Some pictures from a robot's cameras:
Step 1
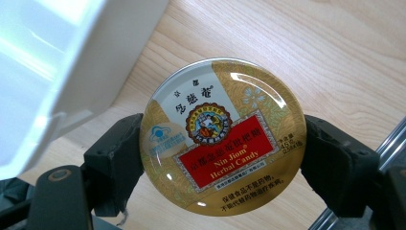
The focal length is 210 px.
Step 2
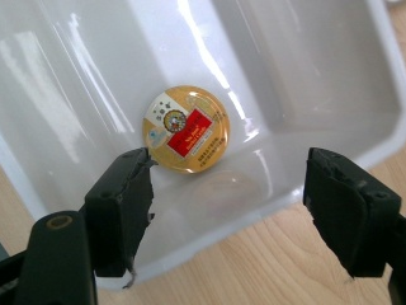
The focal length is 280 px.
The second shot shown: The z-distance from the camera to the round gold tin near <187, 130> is 22.7 centimetres.
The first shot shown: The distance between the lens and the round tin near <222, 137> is 8.1 centimetres.
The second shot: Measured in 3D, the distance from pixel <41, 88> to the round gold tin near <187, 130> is 12.6 centimetres.
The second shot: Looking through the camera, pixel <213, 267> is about 26.2 centimetres away.
